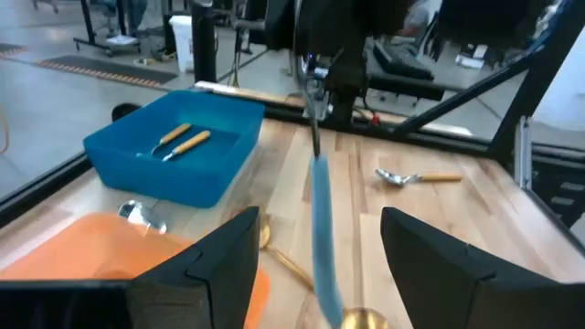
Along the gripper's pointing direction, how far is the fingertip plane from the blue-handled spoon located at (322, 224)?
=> 1.8 centimetres.
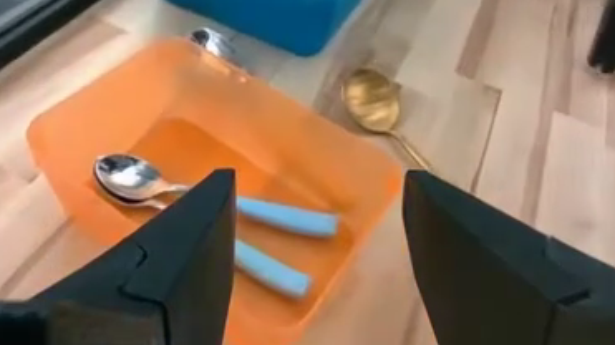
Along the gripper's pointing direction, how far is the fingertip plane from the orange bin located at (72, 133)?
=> 20.6 centimetres.
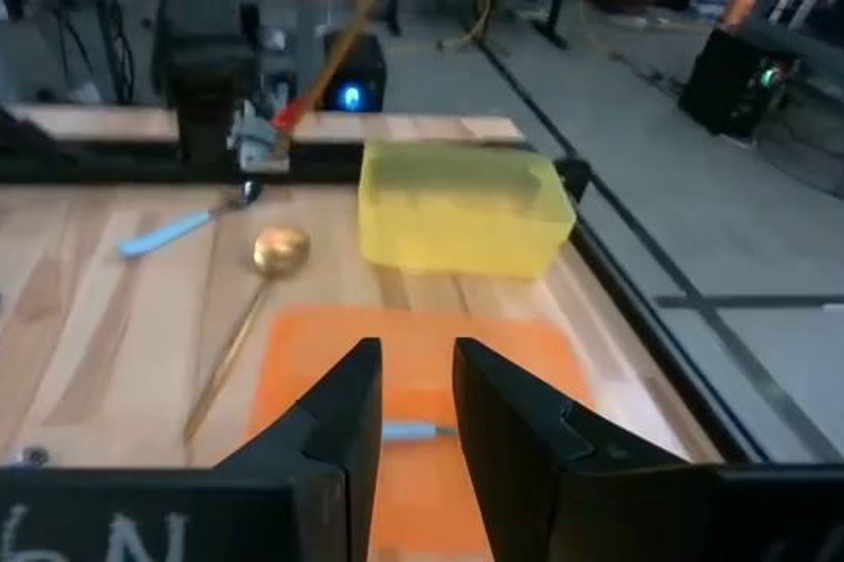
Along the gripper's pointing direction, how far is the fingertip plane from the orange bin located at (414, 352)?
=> 21.8 centimetres.
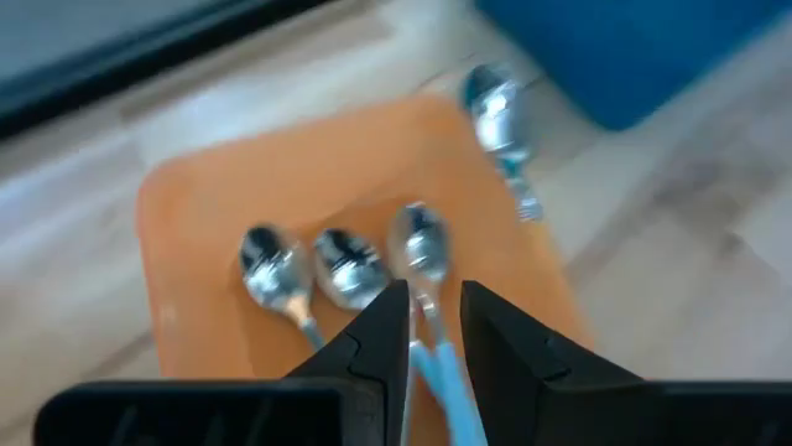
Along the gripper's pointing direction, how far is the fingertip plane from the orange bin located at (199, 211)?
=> 5.8 centimetres.
